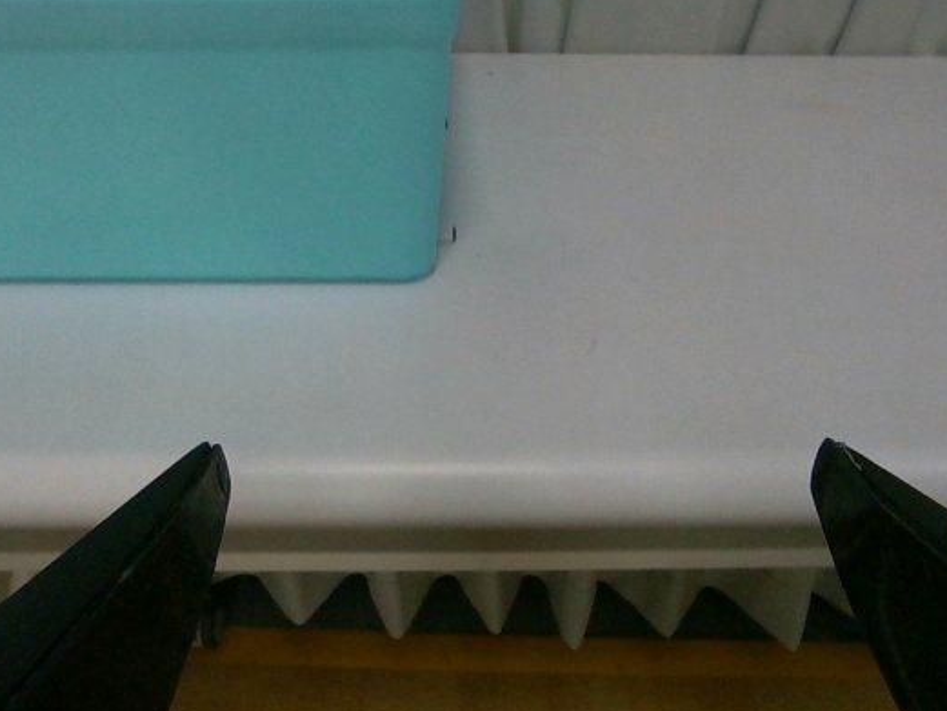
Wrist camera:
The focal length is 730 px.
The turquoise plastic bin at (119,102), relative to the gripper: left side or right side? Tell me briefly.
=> Left for the turquoise plastic bin.
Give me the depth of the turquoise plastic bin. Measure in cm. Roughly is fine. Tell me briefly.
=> Roughly 26 centimeters.
